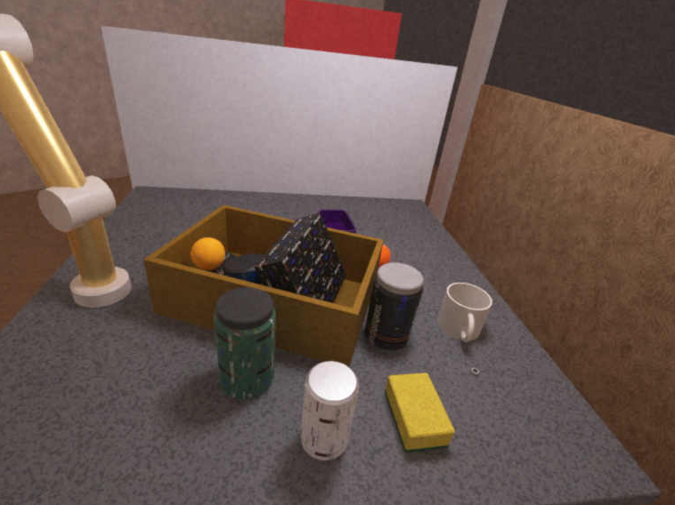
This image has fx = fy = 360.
Query: how much behind the can seen at column 328, row 409 is the box seen at column 304, row 261
1) 441 mm
2) 111 mm
3) 221 mm
4) 879 mm
Result: 3) 221 mm
Query: how much behind the sponge seen at column 418, row 412 is the spot at pixel column 327, row 124
1) 634 mm
2) 407 mm
Result: 1) 634 mm
Query: how much behind the jar seen at column 245, row 341 is the spot at pixel column 475, row 376
1) 90 mm
2) 149 mm
Result: 2) 149 mm
Query: how much behind the spot at pixel column 418, row 276 is the spot at pixel column 363, row 69
1) 453 mm
2) 250 mm
Result: 1) 453 mm
Query: Does the spot at pixel column 248, row 275 sit beyond the 300 mm mark from the camera?
1) Yes
2) No
Result: 1) Yes
Query: Give me the depth of the spot at pixel column 389, row 323.
1) 312 mm
2) 627 mm
Result: 2) 627 mm
Query: Distance of the spot at pixel column 206, row 292 from the lens?
1) 622 mm
2) 236 mm
3) 383 mm
Result: 1) 622 mm
Query: Distance between the box seen at column 304, row 261 and the spot at pixel column 418, row 276 please
1) 201 mm
2) 365 mm
3) 661 mm
Result: 1) 201 mm
